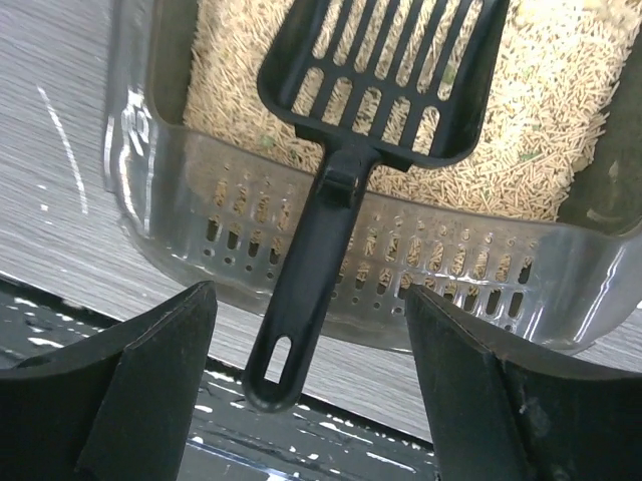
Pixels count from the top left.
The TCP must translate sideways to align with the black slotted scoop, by 4 mm to the left.
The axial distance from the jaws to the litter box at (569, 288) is 11 mm.
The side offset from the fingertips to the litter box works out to 111 mm to the right.
